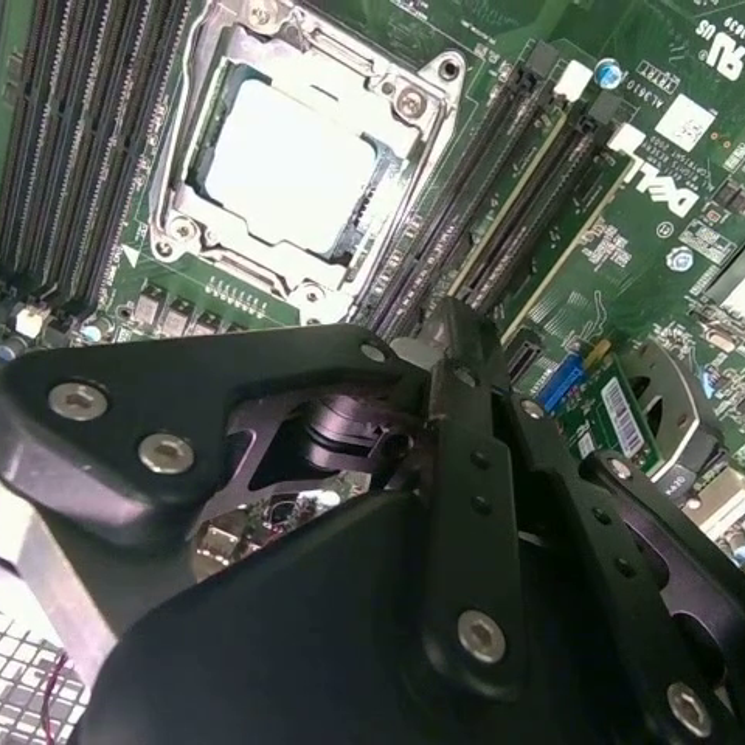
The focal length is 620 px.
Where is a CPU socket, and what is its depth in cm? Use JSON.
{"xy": [312, 138], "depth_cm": 17.9}
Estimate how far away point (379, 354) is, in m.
0.122
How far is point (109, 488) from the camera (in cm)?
6.7
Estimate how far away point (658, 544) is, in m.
0.110
